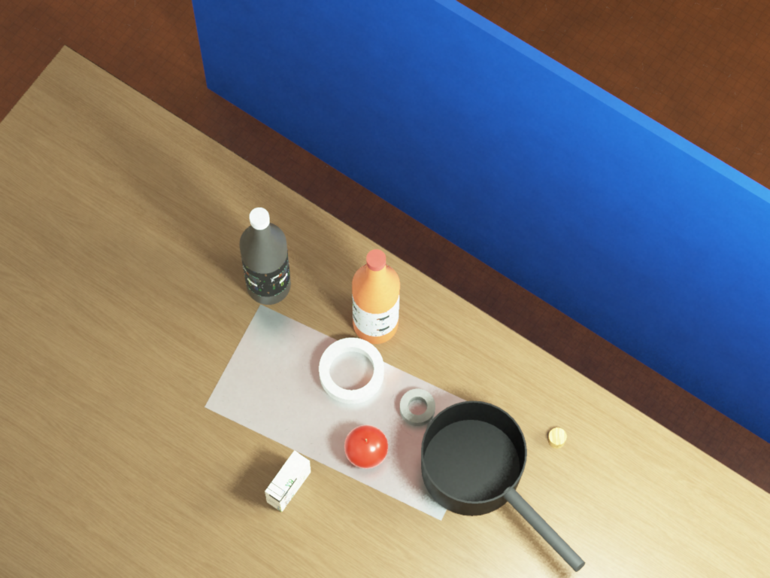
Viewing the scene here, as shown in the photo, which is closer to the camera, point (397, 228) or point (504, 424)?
point (504, 424)

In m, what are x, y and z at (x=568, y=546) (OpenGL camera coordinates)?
(0.286, -0.402, -3.063)

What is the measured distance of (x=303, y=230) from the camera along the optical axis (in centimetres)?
337.0

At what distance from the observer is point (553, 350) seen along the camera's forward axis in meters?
4.11

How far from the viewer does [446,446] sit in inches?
127.35

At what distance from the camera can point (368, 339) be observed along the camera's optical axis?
3285 mm

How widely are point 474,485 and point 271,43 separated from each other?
1105 millimetres

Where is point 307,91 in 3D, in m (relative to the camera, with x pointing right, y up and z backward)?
(-0.157, 0.399, -3.969)

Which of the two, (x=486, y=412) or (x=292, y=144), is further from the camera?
(x=292, y=144)

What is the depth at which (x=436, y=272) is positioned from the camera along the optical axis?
13.666 ft

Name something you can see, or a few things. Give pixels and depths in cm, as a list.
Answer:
- box (287, 481): 314.1 cm

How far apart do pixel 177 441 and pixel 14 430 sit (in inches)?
10.66

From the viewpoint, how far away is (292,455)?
10.353 feet

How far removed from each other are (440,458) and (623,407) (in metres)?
0.32

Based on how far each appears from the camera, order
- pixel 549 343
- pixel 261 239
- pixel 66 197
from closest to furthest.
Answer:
pixel 261 239
pixel 66 197
pixel 549 343

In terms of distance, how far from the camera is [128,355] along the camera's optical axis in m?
3.29

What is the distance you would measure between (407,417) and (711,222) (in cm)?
62.2

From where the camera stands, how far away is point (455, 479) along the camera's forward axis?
3.22m
